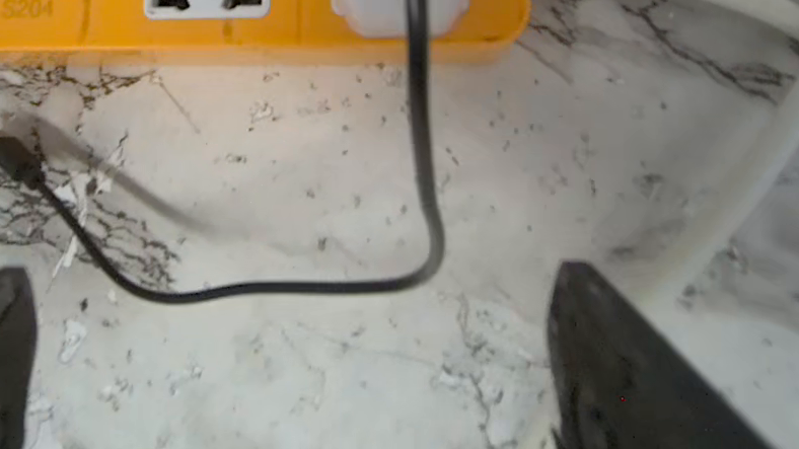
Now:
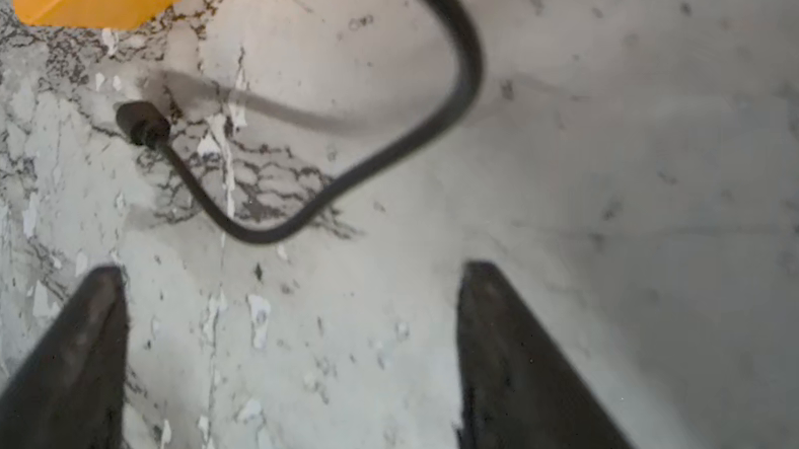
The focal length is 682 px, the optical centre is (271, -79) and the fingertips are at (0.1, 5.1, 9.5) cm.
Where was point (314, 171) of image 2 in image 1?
[162, 246]
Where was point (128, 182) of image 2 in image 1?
out of view
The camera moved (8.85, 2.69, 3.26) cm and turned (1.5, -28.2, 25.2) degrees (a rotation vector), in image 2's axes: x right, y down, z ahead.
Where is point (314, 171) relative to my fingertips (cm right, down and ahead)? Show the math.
In image 1: (162, 246)
Lens distortion: small
With the camera's turn undone = (162, 246) rotated by (-1.5, 28.2, -25.2) degrees = (674, 240)
Parallax in x = 674 - 314 = 360 px
Pixels from centre = 674 - 271 = 403 px
Depth = (focal length × move right - pixels from centre × move ahead) / parallax = (682 × 8.85 - 403 × 3.26) / 360 = (6035.7 - 1313.78) / 360 = 4721.92 / 360 = 13.1 cm
Right of the camera ≈ 0.8 cm
Down from the camera ≈ 4.5 cm
From the fingertips = (right, down, depth) - fingertips = (0.8, 4.5, 13.1) - (0.1, 5.1, 9.5) = (0.7, -0.6, 3.6) cm
Would the fingertips close on that exact spot? no
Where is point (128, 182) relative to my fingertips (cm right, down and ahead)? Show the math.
In image 1: out of view, so can't triangulate
Depth ≈ 17.8 cm
Right of the camera ≈ -3.7 cm
Down from the camera ≈ 6.4 cm
From the fingertips = (right, down, depth) - fingertips = (-3.7, 6.4, 17.8) - (0.1, 5.1, 9.5) = (-3.8, 1.3, 8.3) cm
Would the fingertips close on that exact spot? no
